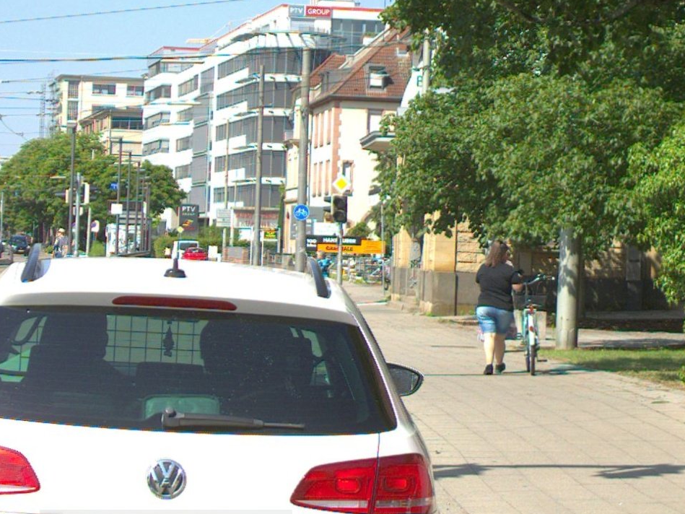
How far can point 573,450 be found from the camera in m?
18.2

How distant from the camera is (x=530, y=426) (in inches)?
801

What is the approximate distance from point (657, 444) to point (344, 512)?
12.2 m

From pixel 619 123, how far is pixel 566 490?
938 inches

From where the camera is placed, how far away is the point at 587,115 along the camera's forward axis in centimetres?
3867

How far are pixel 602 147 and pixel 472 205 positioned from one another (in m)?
12.2

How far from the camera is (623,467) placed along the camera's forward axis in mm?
17226

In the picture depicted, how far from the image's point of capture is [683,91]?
37.9 meters

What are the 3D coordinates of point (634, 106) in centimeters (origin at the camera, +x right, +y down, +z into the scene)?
(441, -226, 3765)

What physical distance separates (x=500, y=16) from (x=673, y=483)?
12772 millimetres

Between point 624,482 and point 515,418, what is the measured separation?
16.3ft

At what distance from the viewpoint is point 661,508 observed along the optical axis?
14.9m

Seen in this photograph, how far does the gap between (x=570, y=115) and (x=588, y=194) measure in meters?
1.31

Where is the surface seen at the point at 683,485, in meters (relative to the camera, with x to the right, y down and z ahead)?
(2.23, 1.48, 16.28)

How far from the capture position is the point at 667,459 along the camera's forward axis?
17731mm

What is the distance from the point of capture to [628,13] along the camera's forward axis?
93.5ft

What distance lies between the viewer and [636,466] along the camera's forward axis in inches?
678

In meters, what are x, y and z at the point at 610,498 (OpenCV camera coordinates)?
(1.66, 1.49, 15.46)
